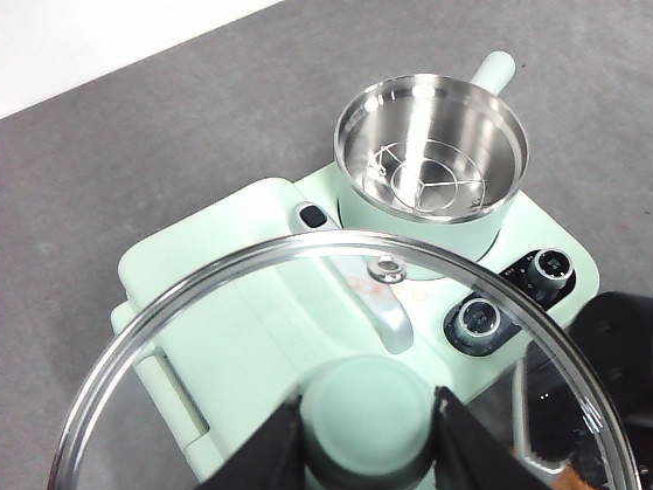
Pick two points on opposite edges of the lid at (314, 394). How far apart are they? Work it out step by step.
True size ≈ 15.2 cm
Opposite edges: (78, 394), (602, 394)
Size in the image = 602 − 78 = 524 px
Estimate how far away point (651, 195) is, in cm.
58.8
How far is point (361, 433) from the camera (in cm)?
10.7
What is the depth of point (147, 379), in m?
0.397
